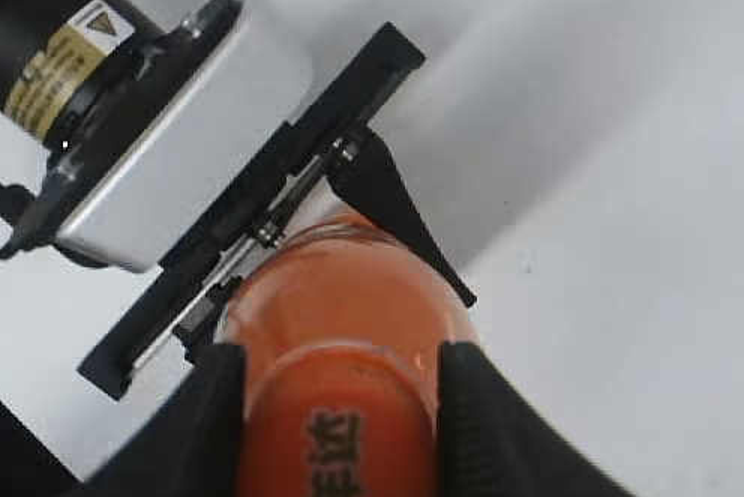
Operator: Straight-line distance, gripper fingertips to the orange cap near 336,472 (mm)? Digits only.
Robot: 18
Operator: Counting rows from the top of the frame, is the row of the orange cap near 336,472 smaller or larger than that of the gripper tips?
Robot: larger
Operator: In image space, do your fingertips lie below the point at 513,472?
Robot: no
